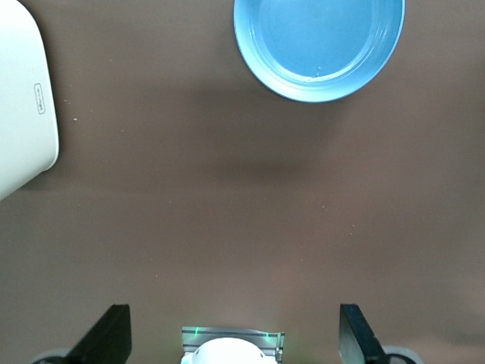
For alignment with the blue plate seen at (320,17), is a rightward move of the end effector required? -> Yes
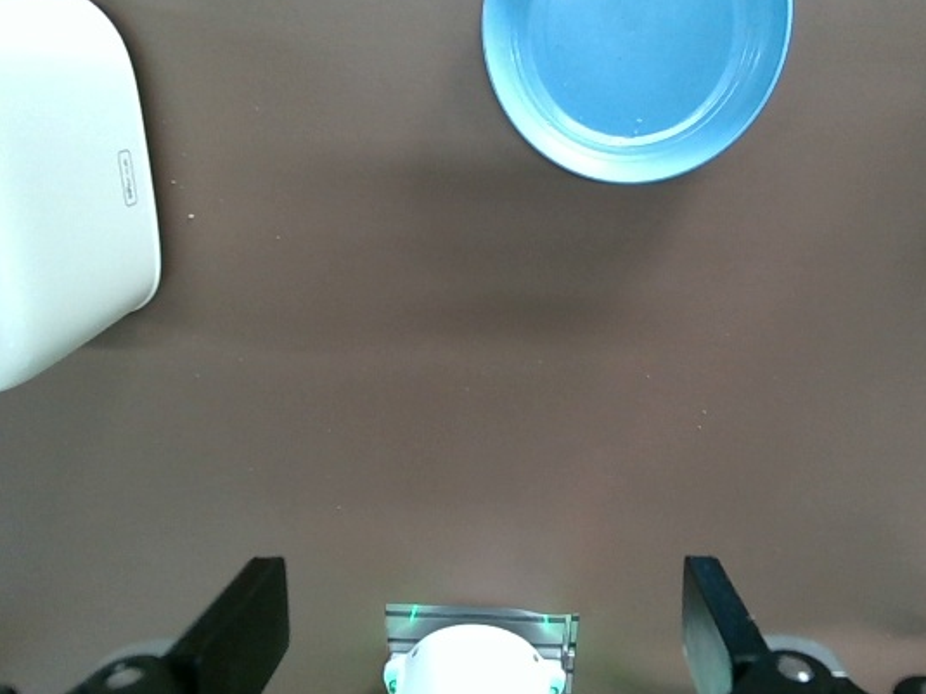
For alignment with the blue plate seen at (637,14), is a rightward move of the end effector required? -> Yes
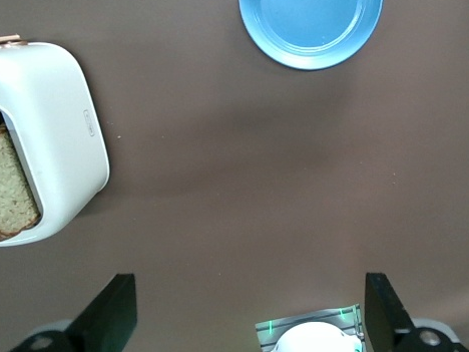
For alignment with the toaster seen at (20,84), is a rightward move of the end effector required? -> No
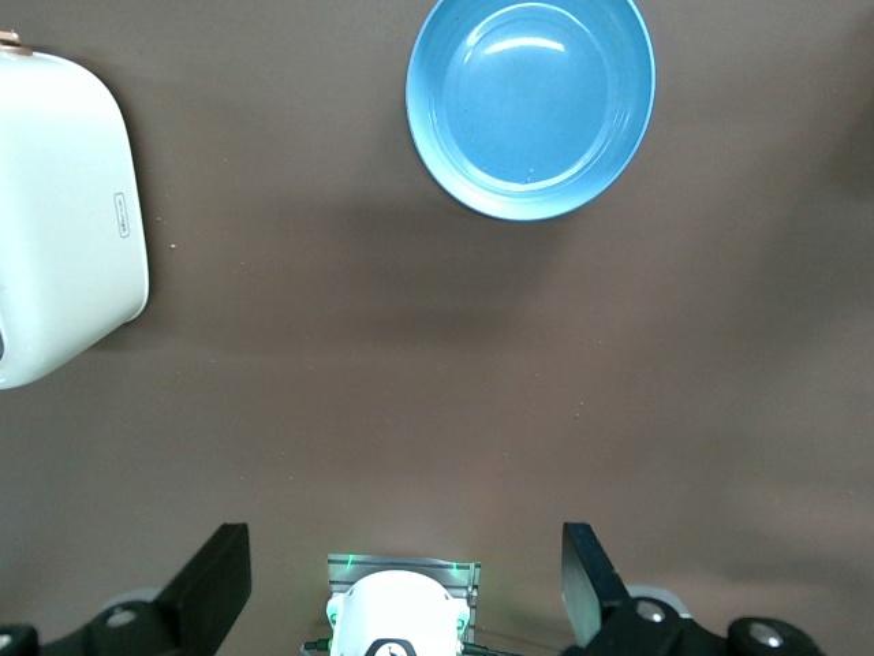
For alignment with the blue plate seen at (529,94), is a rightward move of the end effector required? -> Yes
